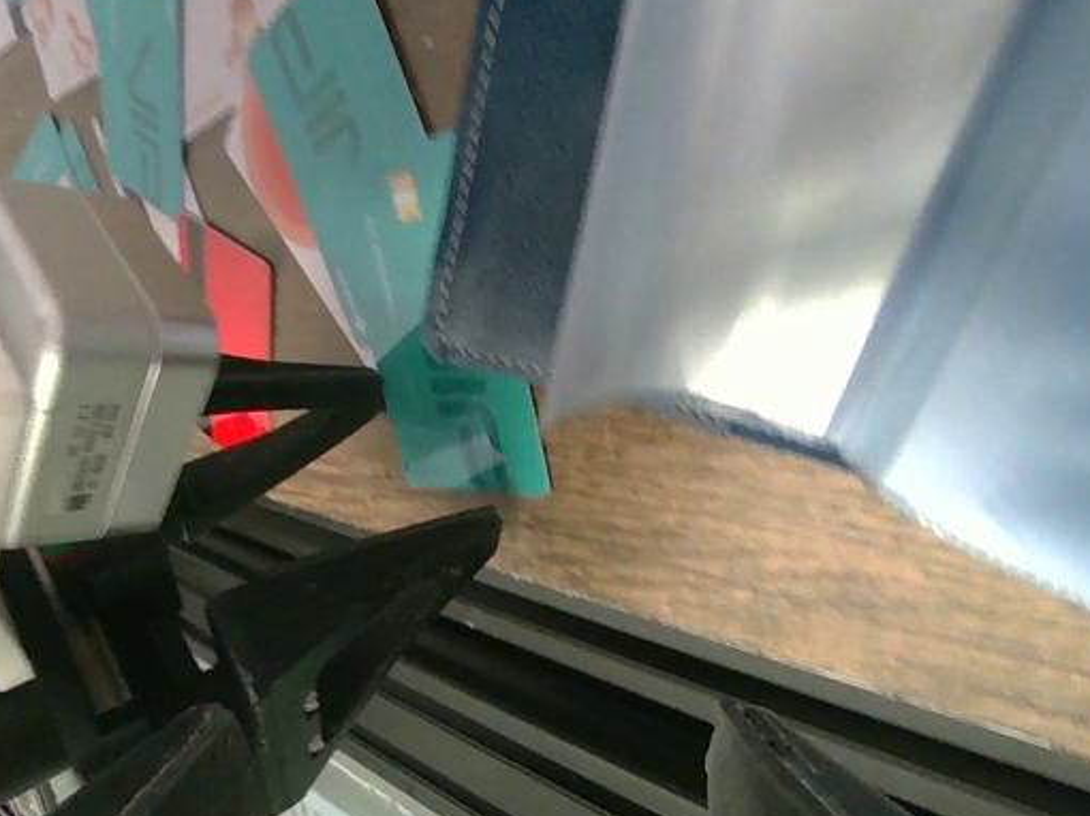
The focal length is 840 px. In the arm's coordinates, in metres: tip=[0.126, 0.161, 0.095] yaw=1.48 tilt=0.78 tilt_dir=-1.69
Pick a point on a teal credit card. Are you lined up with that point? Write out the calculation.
Teal credit card: at (368, 169)
Going straight down, the gripper lands at: (819, 504)
Gap right in the image ≈ -0.122 m
Gap up in the image ≈ 0.050 m
Image right, in the arm's axes = (cos(yaw), sin(yaw)) = (cos(1.48), sin(1.48)) = (0.091, 0.996)
Image up, in the arm's axes = (-sin(yaw), cos(yaw)) = (-0.996, 0.091)
Move = gap right × image right + gap up × image up = -0.122 × (0.091, 0.996) + 0.050 × (-0.996, 0.091) = (-0.061, -0.117) m
Target = tip + move = (0.126, 0.161) + (-0.061, -0.117) = (0.065, 0.044) m
Distance to move = √((-0.061)² + (-0.117)²) = 0.132 m
Lined up (within 0.02 m)? 0.132 ≥ 0.02, so no
